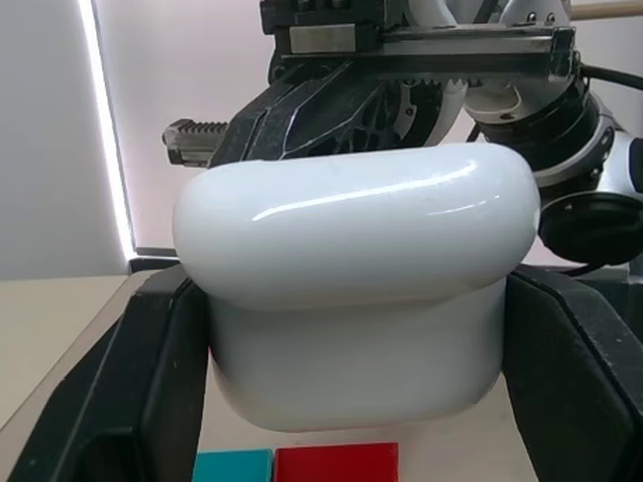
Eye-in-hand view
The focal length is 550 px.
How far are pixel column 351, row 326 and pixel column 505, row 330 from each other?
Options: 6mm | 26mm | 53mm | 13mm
26mm
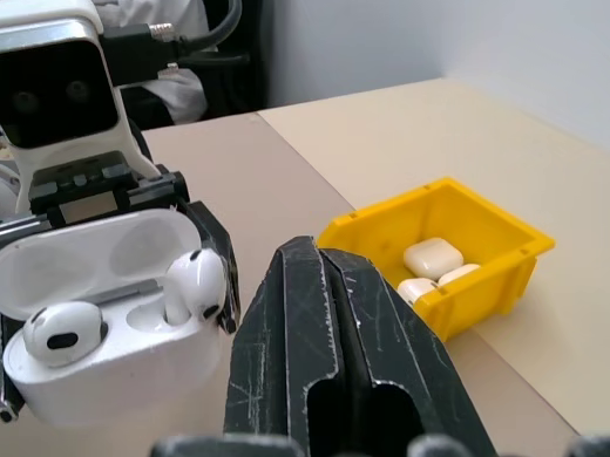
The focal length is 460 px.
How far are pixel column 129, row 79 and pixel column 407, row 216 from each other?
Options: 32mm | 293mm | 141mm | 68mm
293mm
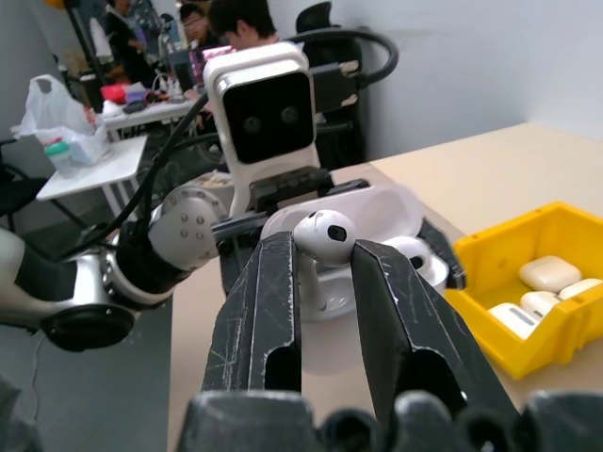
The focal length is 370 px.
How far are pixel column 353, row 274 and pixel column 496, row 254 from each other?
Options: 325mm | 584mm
325mm
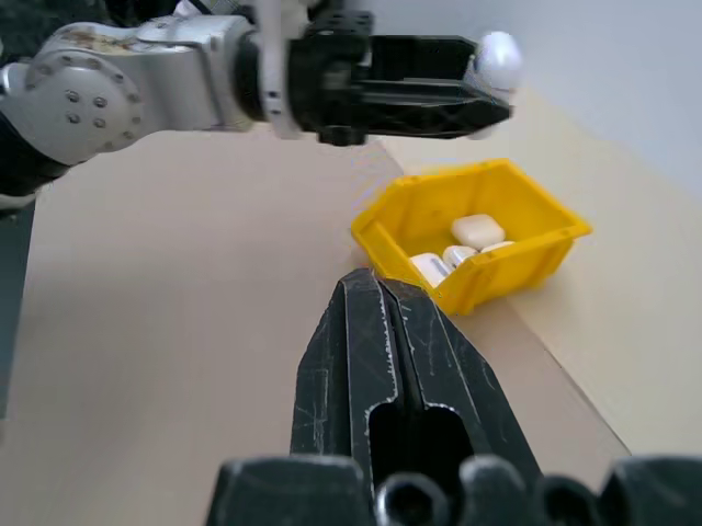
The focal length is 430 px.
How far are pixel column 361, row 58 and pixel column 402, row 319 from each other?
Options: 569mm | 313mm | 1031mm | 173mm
173mm
